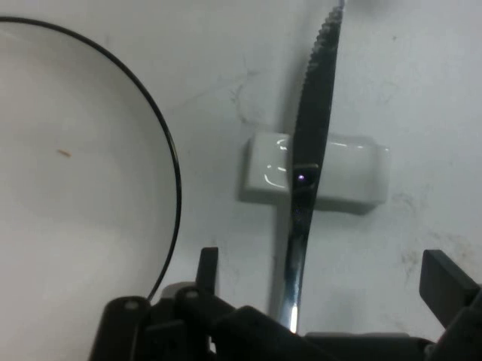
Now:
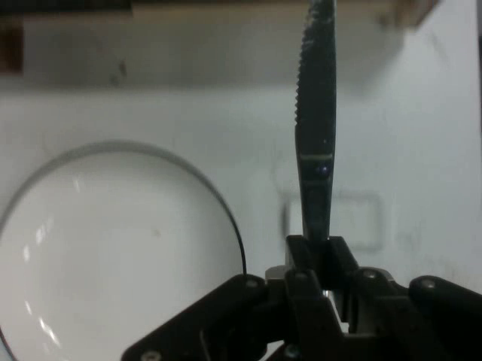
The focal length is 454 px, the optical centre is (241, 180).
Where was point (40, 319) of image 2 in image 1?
out of view
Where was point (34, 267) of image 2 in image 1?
out of view
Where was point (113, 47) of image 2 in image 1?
out of view
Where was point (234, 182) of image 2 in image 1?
[183, 101]
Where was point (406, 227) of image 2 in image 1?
[408, 187]
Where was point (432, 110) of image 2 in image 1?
[458, 37]
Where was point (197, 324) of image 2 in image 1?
on the gripper
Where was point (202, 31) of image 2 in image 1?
out of view
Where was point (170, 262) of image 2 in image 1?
[79, 199]
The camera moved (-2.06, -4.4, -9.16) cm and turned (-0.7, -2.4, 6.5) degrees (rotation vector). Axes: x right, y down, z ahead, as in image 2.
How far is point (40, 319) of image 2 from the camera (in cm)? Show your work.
Match in image 1: out of view, so can't triangulate
Depth: about 32.9 cm
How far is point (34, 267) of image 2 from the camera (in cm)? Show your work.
Match in image 1: out of view, so can't triangulate
Depth: about 33.3 cm
